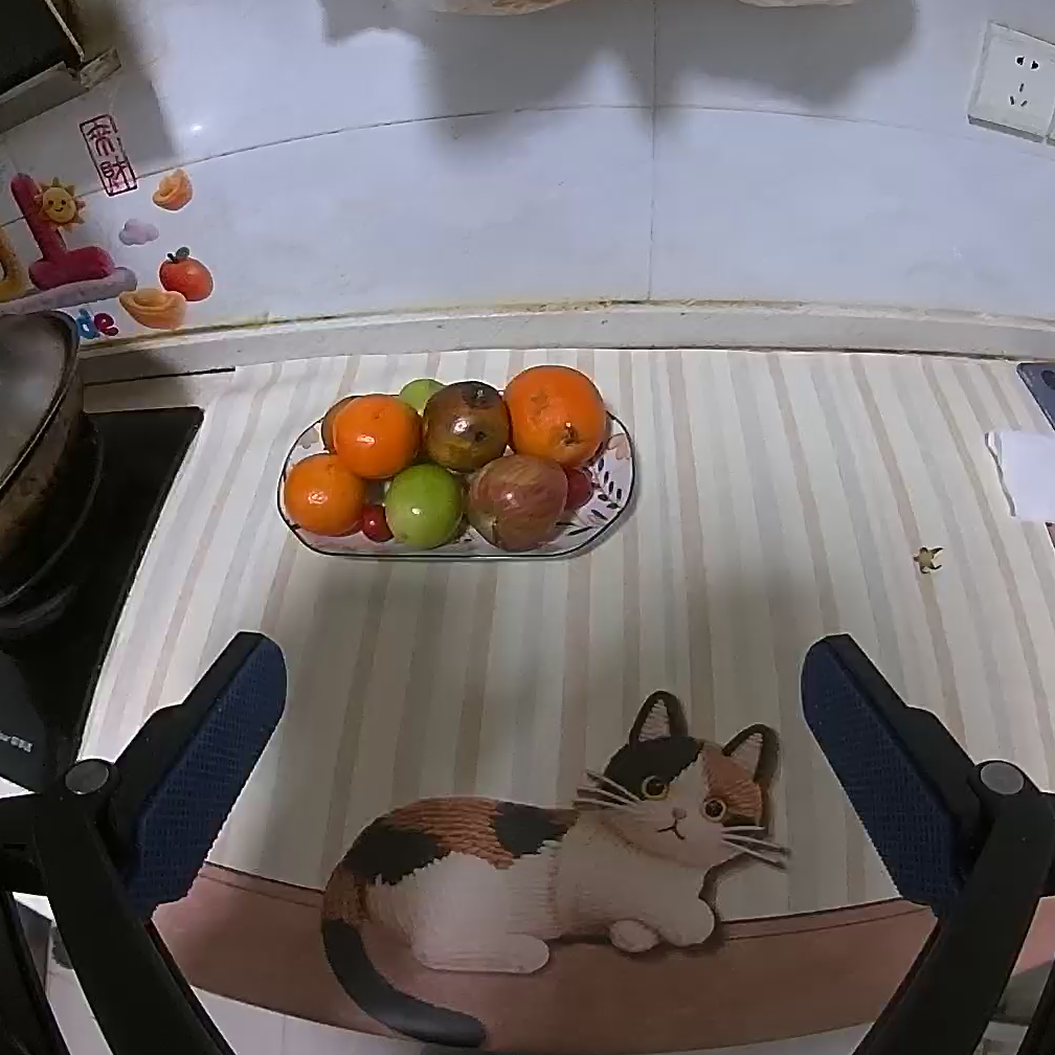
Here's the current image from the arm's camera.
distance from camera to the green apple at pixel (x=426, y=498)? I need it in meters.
Approximately 0.436 m.

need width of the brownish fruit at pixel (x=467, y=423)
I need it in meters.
Approximately 0.060 m.

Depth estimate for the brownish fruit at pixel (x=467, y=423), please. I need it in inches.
Approximately 17.0 in.

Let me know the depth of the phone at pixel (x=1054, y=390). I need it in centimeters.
Approximately 52.1 cm.

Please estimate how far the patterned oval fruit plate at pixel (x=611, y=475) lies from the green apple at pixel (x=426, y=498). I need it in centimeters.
Approximately 14.0 cm.

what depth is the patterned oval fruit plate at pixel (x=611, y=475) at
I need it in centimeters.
Approximately 48.3 cm.

